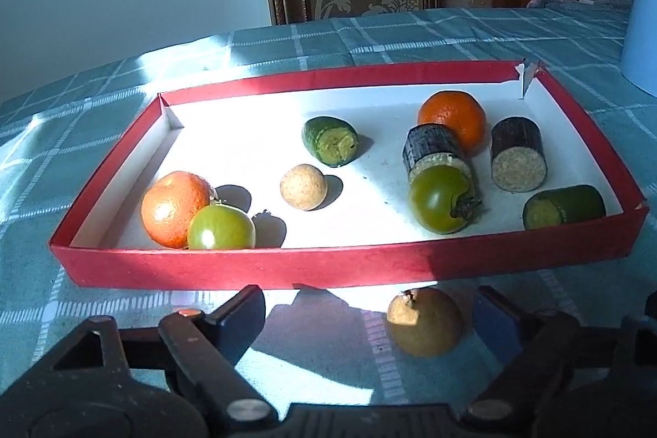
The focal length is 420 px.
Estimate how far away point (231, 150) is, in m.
0.289
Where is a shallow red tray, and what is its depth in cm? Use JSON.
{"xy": [248, 267], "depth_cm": 17.4}
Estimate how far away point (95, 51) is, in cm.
66.8
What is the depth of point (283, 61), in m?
0.436
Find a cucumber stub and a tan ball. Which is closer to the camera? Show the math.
Cucumber stub: at (330, 140), depth ≈ 25.3 cm
Tan ball: at (302, 187), depth ≈ 22.1 cm
Comparison: 22.1 < 25.3
Closer: tan ball
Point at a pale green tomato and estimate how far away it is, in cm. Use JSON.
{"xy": [221, 228], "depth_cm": 18.1}
